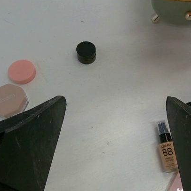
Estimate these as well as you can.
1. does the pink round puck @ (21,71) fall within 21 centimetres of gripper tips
No.
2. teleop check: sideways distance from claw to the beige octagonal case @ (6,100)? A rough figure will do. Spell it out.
Left by twenty-two centimetres.
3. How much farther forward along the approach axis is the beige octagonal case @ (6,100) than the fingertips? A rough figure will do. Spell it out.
Eleven centimetres.
